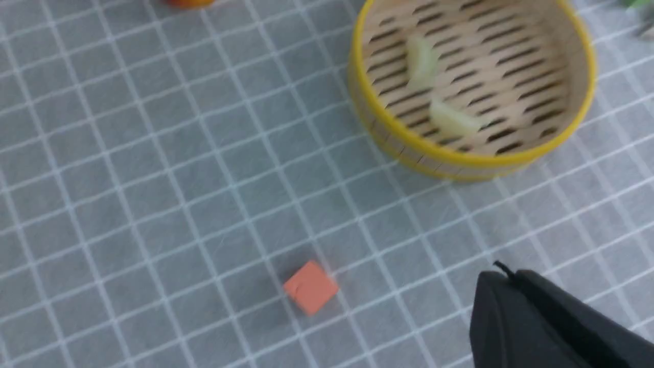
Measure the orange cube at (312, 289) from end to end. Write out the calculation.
Physical size ≈ 3.8 cm
Edges: (296, 272), (325, 303)
Size in pixels = sqrt((325 - 296)^2 + (303 - 272)^2) = 42 px
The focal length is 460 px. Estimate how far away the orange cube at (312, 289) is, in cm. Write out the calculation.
Distance from the camera = focal length * physical size / size in pixels = 460 * 3.8 / 42 = 41.6 cm
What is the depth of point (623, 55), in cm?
52.8
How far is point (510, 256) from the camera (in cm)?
45.1
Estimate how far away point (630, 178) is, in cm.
48.4
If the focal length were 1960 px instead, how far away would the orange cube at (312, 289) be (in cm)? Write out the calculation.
Distance from the camera = focal length * physical size / size in pixels = 1960 * 3.8 / 42 = 177.3 cm
